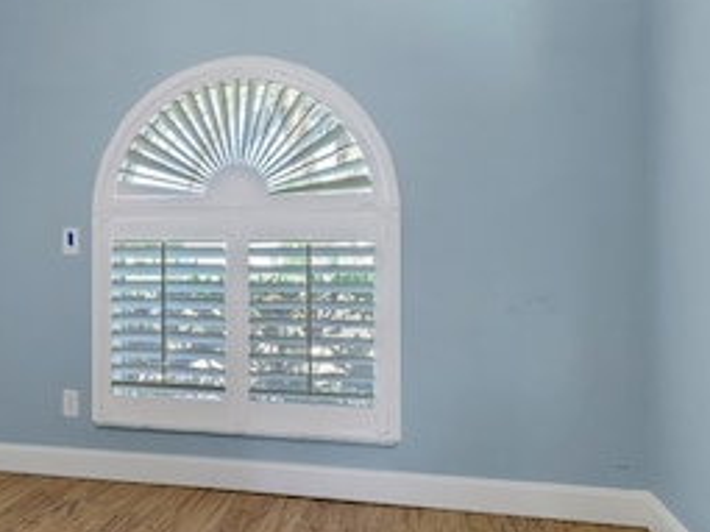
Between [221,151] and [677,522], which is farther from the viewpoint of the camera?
[221,151]

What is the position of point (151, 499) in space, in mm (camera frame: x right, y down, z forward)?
(-888, 1027, 3453)

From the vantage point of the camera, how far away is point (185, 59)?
147 inches

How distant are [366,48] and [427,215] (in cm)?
75

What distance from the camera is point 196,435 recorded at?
12.1 feet

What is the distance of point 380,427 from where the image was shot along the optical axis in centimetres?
359

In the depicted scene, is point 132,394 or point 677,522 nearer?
point 677,522

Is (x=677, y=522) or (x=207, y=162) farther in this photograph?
(x=207, y=162)

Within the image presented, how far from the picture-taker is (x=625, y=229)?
358cm

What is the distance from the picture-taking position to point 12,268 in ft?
12.4

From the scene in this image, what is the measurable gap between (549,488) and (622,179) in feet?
4.11

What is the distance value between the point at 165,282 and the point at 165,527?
114 cm

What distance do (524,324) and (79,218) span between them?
2.02 m

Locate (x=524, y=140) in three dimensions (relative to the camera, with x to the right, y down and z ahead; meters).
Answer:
(0.63, -0.49, 3.60)

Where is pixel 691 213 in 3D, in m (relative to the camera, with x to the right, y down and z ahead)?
(1.04, -0.16, 3.03)

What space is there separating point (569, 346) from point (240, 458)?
4.72 feet

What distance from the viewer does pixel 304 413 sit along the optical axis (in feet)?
11.9

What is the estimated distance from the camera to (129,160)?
12.3ft

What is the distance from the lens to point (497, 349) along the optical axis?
142 inches

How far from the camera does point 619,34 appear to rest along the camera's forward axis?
3.58m

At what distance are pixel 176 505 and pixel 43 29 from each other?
2.33 m
